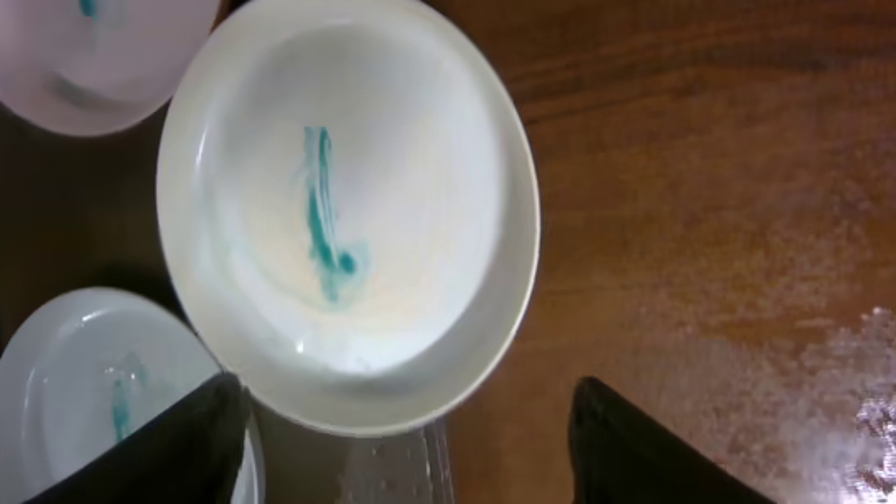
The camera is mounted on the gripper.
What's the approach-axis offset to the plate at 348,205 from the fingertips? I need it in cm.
14.3
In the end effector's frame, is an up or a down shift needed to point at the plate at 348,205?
down
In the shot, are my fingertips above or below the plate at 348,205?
below
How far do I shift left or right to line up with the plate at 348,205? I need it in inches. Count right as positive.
-1.0
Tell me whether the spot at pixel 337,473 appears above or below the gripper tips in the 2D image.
below
